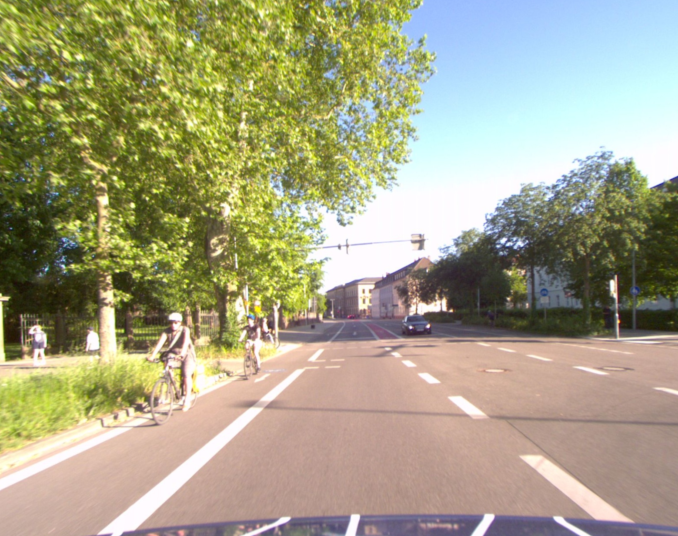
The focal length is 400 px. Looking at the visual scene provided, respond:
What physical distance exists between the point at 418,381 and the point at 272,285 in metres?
9.88

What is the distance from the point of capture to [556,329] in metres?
24.6

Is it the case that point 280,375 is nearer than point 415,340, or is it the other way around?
point 280,375

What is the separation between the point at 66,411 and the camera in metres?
6.62

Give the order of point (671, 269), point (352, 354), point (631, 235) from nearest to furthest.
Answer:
point (352, 354), point (631, 235), point (671, 269)

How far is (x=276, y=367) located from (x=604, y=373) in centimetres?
1016

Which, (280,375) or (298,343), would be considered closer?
(280,375)

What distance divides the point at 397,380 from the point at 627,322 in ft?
82.6

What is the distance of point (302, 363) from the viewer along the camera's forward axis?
1475 centimetres

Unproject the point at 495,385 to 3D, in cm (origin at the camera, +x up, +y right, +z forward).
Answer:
(-264, 354, 848)

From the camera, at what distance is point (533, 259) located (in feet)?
81.6

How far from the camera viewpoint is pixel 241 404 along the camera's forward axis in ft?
25.8

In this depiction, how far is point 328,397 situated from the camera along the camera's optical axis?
7.95 metres

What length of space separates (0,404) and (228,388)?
4500mm

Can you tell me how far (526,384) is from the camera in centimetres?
841

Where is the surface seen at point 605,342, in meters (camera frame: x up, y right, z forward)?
(-3.87, 13.95, 19.71)

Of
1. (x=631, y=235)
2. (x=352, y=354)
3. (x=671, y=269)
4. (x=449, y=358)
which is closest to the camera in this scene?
(x=449, y=358)

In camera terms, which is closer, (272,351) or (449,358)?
(449,358)

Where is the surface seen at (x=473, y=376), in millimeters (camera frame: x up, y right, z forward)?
(-2808, 3524, 9871)

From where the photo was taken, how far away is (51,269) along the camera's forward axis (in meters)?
32.0

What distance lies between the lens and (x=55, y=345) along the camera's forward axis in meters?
21.9

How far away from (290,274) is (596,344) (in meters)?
15.0

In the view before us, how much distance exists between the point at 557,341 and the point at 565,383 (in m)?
13.7
